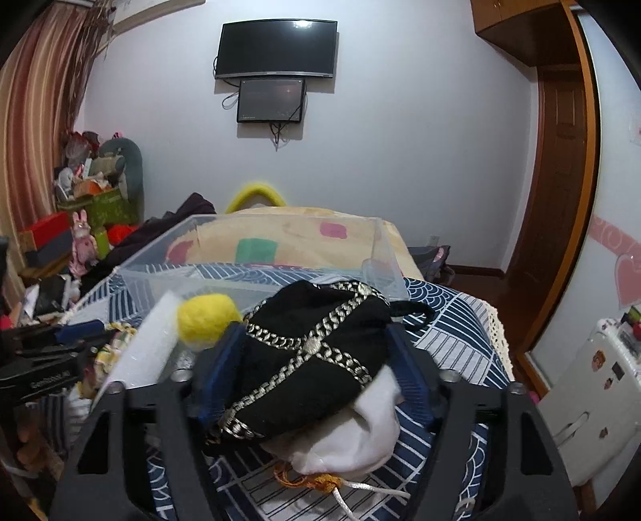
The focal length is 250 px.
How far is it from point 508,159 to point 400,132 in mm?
986

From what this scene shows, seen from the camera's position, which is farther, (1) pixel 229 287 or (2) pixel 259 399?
(1) pixel 229 287

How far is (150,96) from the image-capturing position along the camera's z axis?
1.129m

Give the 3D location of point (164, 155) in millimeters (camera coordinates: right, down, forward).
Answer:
(-1021, -759, 1351)

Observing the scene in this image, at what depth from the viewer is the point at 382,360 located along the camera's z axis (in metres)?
0.102

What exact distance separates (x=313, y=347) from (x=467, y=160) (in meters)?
1.879

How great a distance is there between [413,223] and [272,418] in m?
1.755

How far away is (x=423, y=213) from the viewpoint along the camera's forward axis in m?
1.601

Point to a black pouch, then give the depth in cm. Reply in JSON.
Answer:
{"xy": [312, 360], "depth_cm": 9.4}

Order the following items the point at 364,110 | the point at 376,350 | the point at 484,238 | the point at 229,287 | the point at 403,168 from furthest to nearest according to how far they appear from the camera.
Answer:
the point at 484,238 → the point at 403,168 → the point at 364,110 → the point at 229,287 → the point at 376,350

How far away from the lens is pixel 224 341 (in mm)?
91

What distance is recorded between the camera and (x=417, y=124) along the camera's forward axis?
4.293 ft

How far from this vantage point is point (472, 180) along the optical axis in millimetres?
1473

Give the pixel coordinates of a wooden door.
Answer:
(561,180)

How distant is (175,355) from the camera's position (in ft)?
0.475

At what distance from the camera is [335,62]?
1117 mm

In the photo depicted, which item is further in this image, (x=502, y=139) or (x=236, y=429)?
(x=502, y=139)

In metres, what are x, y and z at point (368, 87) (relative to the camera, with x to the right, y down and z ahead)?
(0.337, -1.100, 1.209)

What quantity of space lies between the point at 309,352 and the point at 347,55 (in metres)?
1.681
